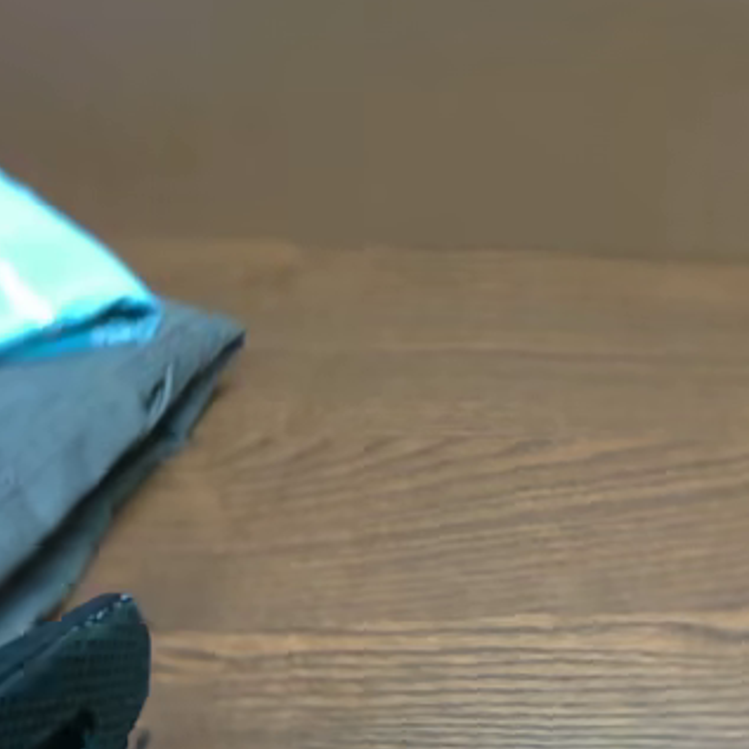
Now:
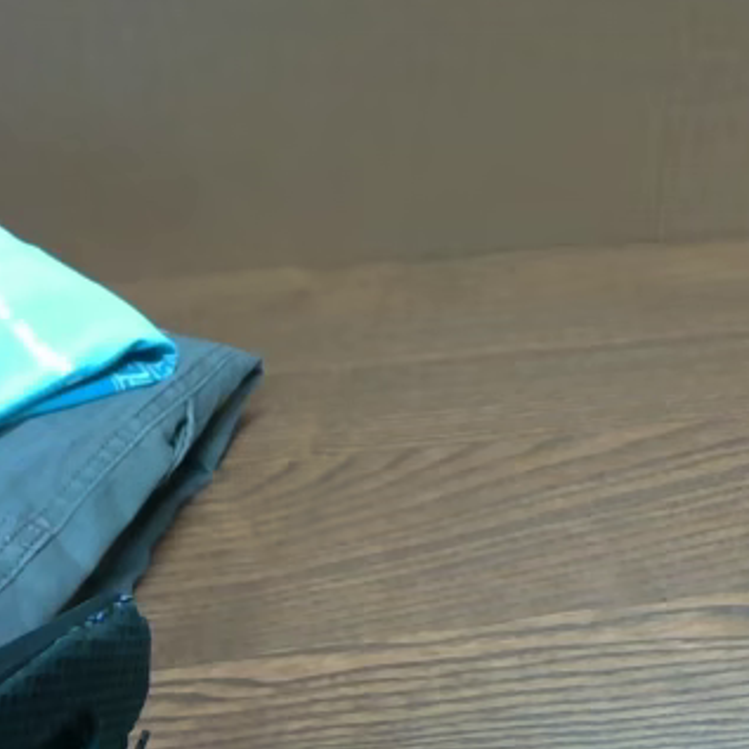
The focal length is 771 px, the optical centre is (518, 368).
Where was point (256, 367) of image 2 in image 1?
[238, 338]
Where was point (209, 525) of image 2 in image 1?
[175, 492]
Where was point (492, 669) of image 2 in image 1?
[450, 666]
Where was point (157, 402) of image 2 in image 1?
[135, 364]
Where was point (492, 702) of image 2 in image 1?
[447, 699]
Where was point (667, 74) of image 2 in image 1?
[676, 93]
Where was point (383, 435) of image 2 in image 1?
[360, 420]
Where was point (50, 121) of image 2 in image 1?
[50, 64]
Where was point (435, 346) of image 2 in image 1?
[419, 336]
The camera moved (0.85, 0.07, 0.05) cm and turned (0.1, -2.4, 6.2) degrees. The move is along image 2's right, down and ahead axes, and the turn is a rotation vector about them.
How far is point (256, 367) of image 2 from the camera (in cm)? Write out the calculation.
Same point in image 1: (238, 338)
Lens distortion: small
With the camera's turn undone = (238, 338) rotated by (-0.1, 2.4, -6.2) degrees = (272, 368)
Shift in x = 272 - 256 = 16 px
Pixels from centre = 272 - 518 = -246 px
Depth = (focal length · move right - pixels from centre · move ahead) / shift = (771 · 0.85 - (-246) · 0.05) / 16 = (655.35 - (-12.3)) / 16 = 667.65 / 16 = 41.7 cm
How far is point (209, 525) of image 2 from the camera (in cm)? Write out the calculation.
Same point in image 1: (175, 492)
Lens distortion: small
With the camera's turn undone = (175, 492) rotated by (-0.1, 2.4, -6.2) degrees = (228, 525)
Shift in x = 228 - 209 = 19 px
Pixels from centre = 228 - 518 = -290 px
Depth = (focal length · move right - pixels from centre · move ahead) / shift = (771 · 0.85 - (-290) · 0.05) / 19 = (655.35 - (-14.5)) / 19 = 669.85 / 19 = 35.3 cm
